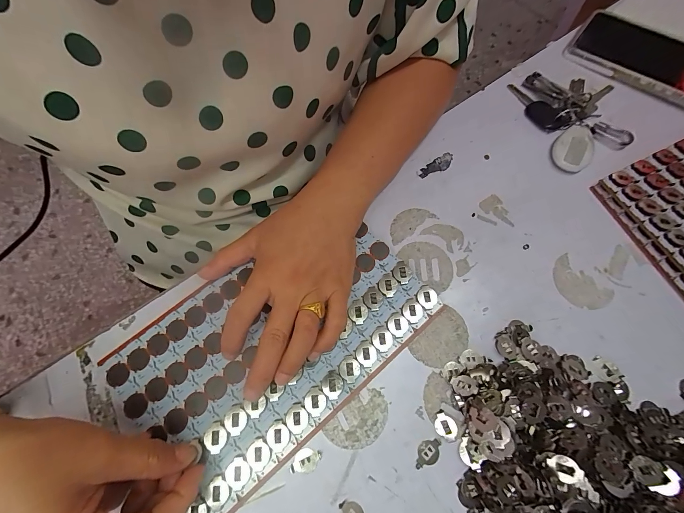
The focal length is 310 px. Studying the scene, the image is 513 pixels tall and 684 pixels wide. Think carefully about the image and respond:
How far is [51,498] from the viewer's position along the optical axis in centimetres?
15.6

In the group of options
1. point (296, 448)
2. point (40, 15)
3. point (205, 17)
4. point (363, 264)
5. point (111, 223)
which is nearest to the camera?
point (40, 15)

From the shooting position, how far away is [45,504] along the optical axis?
0.506ft

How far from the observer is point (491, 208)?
1.010ft

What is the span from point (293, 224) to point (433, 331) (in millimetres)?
150

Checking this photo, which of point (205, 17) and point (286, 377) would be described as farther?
point (286, 377)

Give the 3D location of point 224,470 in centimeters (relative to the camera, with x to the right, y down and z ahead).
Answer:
(-8.7, 15.7, 22.5)

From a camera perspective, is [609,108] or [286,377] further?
[609,108]

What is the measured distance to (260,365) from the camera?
0.230 meters

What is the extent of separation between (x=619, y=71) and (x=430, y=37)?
0.903ft

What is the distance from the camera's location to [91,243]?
110.3 centimetres

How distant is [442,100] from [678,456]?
342 millimetres

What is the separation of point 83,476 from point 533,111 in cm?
49.7

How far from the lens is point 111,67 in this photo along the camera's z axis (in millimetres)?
167

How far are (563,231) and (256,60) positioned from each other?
30.3 cm

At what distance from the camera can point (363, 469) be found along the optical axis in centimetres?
23.0

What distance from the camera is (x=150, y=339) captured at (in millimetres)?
259

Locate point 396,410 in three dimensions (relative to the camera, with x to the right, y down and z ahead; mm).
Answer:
(43, 122, 243)

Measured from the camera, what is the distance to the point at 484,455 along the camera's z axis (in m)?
0.225

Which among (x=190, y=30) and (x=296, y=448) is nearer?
(x=190, y=30)

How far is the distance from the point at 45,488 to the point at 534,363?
322 millimetres

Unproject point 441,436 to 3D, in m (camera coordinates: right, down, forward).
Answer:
(0.077, 0.138, 0.236)

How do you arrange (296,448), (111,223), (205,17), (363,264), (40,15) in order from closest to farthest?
(40,15) → (205,17) → (296,448) → (363,264) → (111,223)
